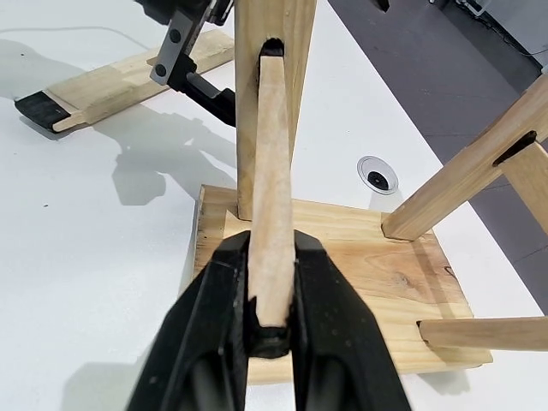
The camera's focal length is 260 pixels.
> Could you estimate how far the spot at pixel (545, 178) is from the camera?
The z-distance from the camera to the spot at pixel (545, 178) is 0.152 m.
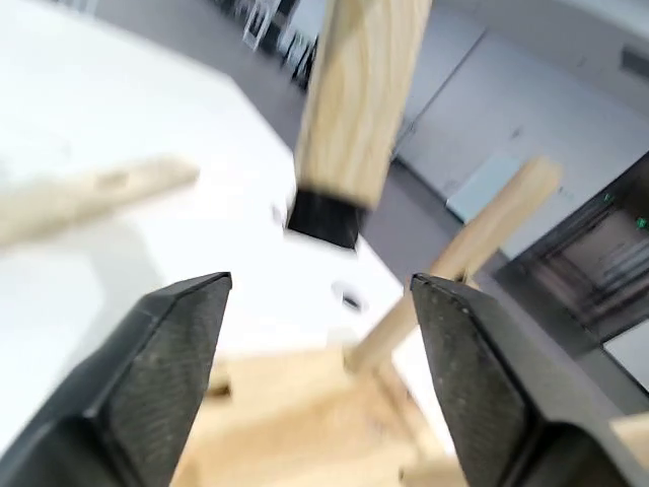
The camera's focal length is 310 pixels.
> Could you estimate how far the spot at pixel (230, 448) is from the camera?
The z-distance from the camera to the spot at pixel (230, 448) is 0.166 m.
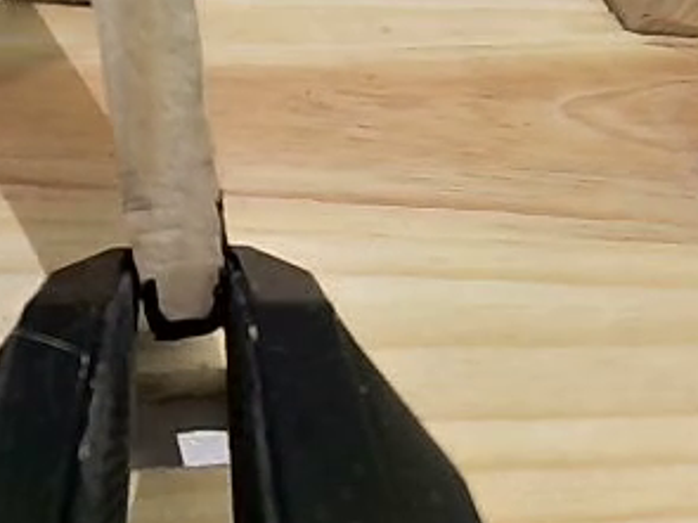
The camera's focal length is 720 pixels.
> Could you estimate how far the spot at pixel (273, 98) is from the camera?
The z-distance from the camera to the spot at pixel (273, 98) is 0.133 m.
